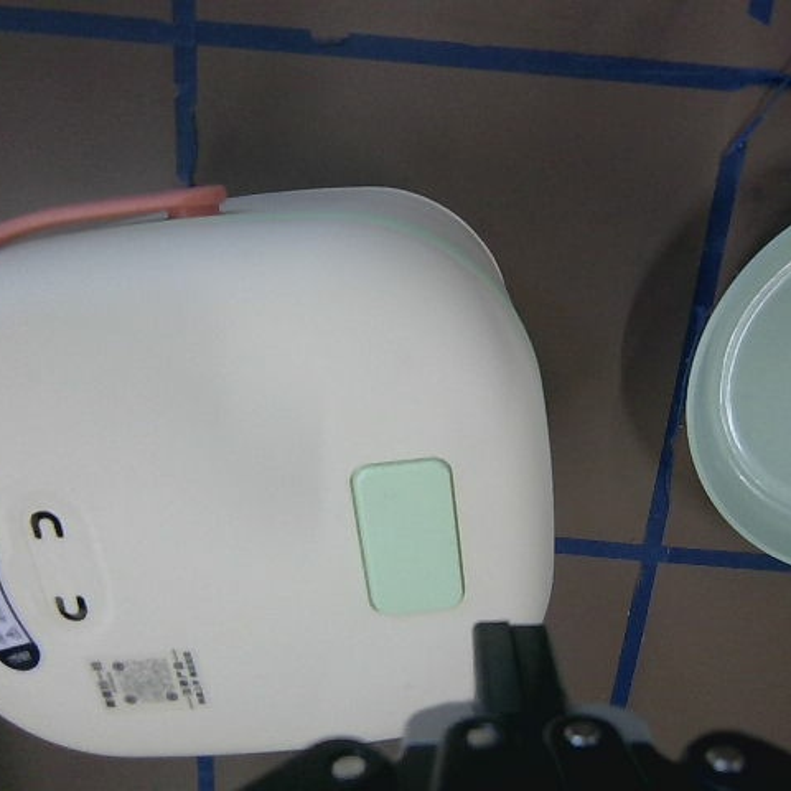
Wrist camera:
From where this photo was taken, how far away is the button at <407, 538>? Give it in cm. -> 19.7
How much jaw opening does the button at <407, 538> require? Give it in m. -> 0.026
